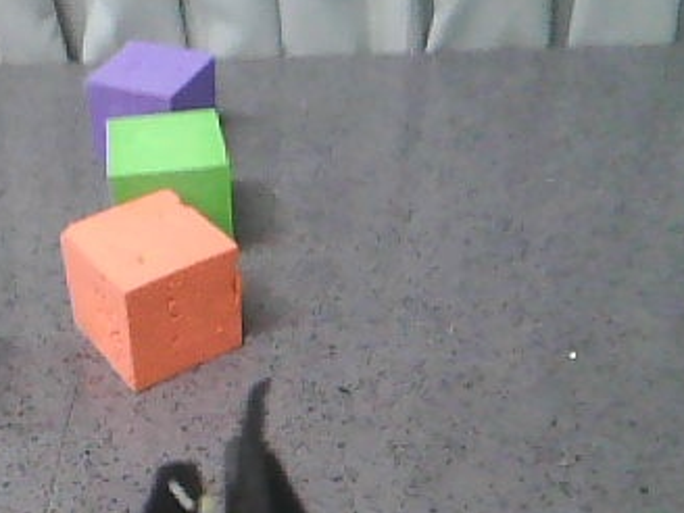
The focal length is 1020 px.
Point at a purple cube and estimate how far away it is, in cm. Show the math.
Location: (151, 78)
Endpoints: (90, 112), (210, 55)
Size in pixels = √((210 - 90)² + (112 - 55)²) = 133 px
Actual size ≈ 8.1 cm
Distance = focal length · actual size / size in pixels = 1020 · 8.1 / 133 = 62.1 cm
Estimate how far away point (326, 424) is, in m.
0.449
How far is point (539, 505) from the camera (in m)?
0.409
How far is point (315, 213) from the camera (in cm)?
58.4
